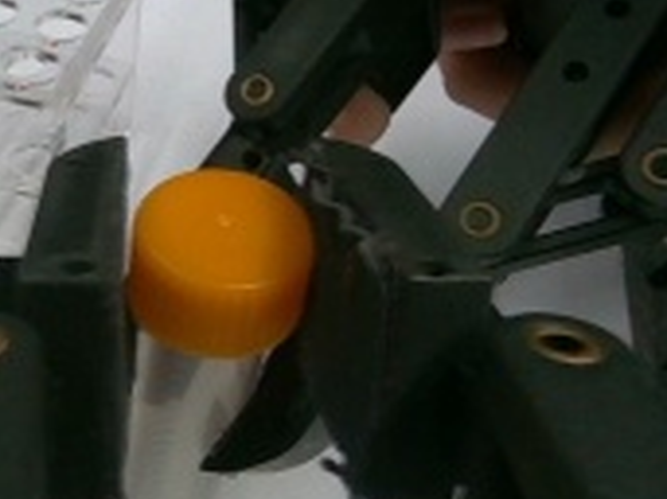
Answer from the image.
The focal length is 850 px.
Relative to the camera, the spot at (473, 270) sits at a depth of 3.1 in.
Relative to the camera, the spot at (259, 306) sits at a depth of 3.8 in.
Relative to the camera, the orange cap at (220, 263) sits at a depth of 3.8 in.
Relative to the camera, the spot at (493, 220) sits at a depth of 4.6 in.
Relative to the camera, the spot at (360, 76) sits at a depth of 5.7 in.
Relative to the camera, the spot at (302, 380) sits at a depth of 4.5 in.
